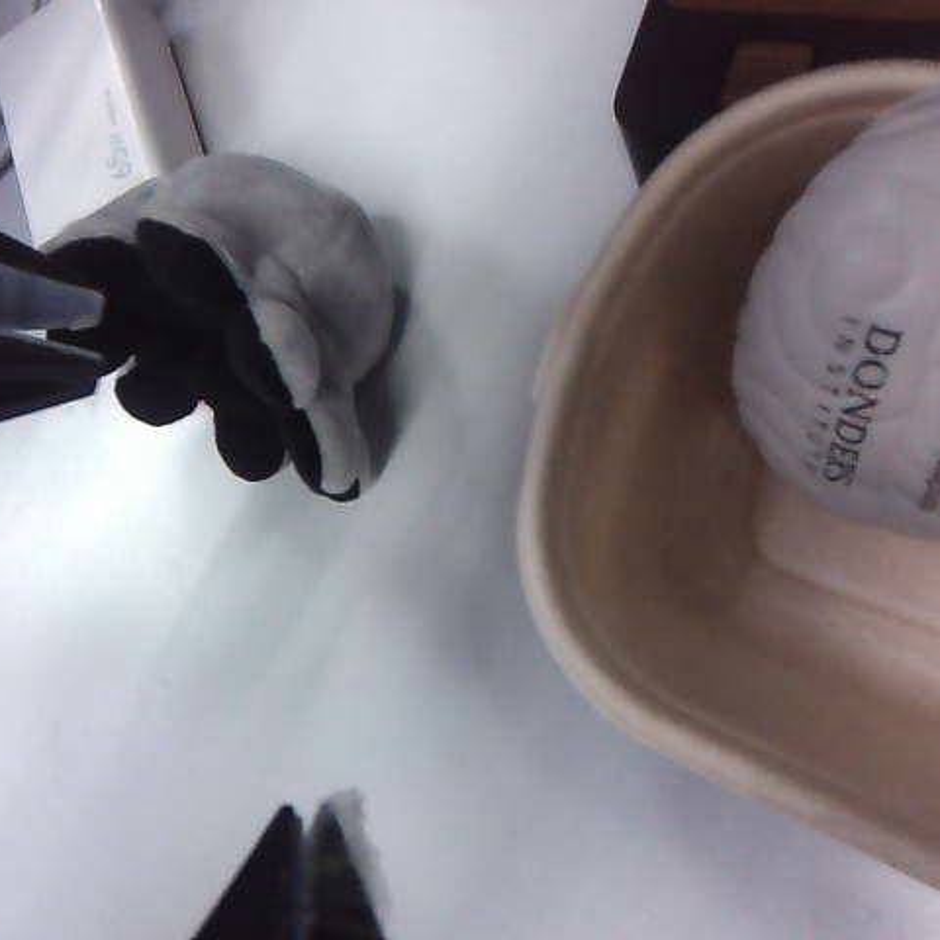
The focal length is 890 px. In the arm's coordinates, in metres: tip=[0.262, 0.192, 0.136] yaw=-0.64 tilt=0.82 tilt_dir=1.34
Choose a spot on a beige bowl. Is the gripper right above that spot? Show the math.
Beige bowl: pixel (809, 655)
Going straight down, the gripper lands at: (552, 727)
Error right in the image ≈ 0.052 m
Error up in the image ≈ 0.017 m
Image right, in the arm's axes = (cos(yaw), sin(yaw)) = (cos(-0.64), sin(-0.64)) = (0.802, -0.597)
Image up, in the arm's axes = (-sin(yaw), cos(yaw)) = (0.597, 0.802)
Move = error right · image right + error up · image up = 0.052 · (0.802, -0.597) + 0.017 · (0.597, 0.802) = (0.052, -0.017) m
Goal = tip + move = (0.262, 0.192) + (0.052, -0.017) = (0.314, 0.175) m
Length of the move = √(0.052² + (-0.017)²) = 0.055 m
Lined up (within 0.02 m)? 0.055 ≥ 0.02, so no
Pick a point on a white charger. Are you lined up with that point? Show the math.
White charger: pixel (91, 89)
Going straight down, the gripper lands at: (552, 727)
Error right in the image ≈ -0.110 m
Error up in the image ≈ 0.158 m
Image right, in the arm's axes = (cos(yaw), sin(yaw)) = (cos(-0.64), sin(-0.64)) = (0.802, -0.597)
Image up, in the arm's axes = (-sin(yaw), cos(yaw)) = (0.597, 0.802)
Move = error right · image right + error up · image up = -0.110 · (0.802, -0.597) + 0.158 · (0.597, 0.802) = (0.006, 0.192) m
Goal = tip + move = (0.262, 0.192) + (0.006, 0.192) = (0.268, 0.384) m
Length of the move = √(0.006² + 0.192²) = 0.192 m
Lined up (within 0.02 m)? 0.192 ≥ 0.02, so no
